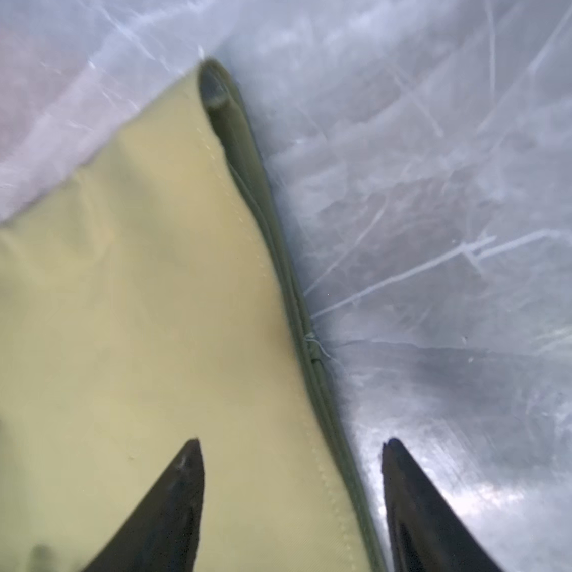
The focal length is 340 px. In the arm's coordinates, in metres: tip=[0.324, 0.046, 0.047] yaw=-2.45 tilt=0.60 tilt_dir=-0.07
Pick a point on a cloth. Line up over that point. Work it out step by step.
Cloth: pixel (22, 382)
Going straight down, the gripper lands at: (331, 400)
Offset right in the image ≈ -0.169 m
Offset up in the image ≈ -0.016 m (measured in the arm's xy plane; from this camera angle, the point appears above the landing spot)
Image right, in the arm's axes = (cos(yaw), sin(yaw)) = (cos(-2.45), sin(-2.45)) = (-0.770, -0.638)
Image up, in the arm's axes = (-sin(yaw), cos(yaw)) = (0.638, -0.770)
Move = offset right · image right + offset up · image up = -0.169 · (-0.770, -0.638) + (-0.016) · (0.638, -0.770) = (0.120, 0.120) m
Goal = tip + move = (0.324, 0.046) + (0.120, 0.120) = (0.444, 0.166) m
Length of the move = √(0.120² + 0.120²) = 0.170 m
Already lined up (within 0.02 m)? 0.170 ≥ 0.02, so no
